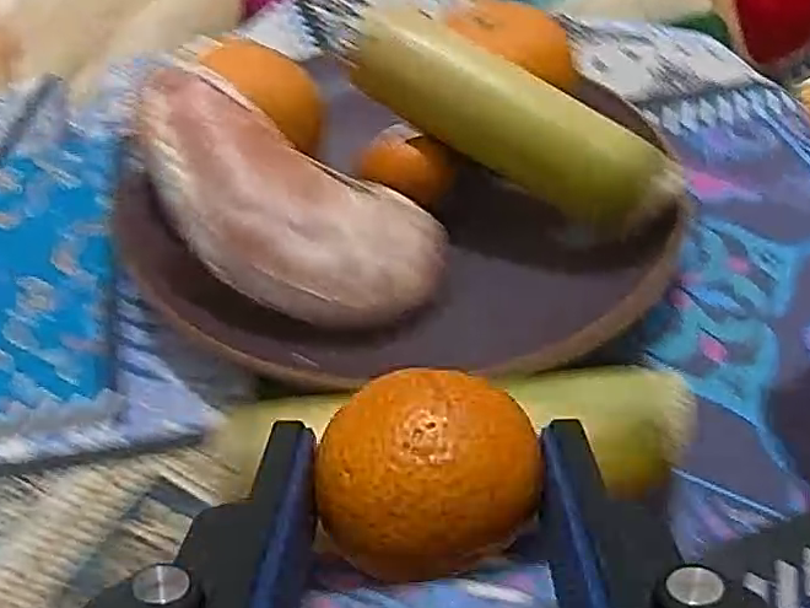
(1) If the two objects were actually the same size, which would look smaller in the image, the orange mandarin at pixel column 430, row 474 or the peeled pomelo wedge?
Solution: the peeled pomelo wedge
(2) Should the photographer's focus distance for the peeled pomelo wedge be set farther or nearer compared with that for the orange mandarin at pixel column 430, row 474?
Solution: farther
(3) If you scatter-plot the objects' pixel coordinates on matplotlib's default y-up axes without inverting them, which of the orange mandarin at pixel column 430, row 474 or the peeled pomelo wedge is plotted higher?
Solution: the orange mandarin
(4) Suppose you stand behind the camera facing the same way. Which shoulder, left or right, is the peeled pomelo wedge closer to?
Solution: left
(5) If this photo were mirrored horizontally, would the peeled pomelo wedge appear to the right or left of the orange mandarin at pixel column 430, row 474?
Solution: right
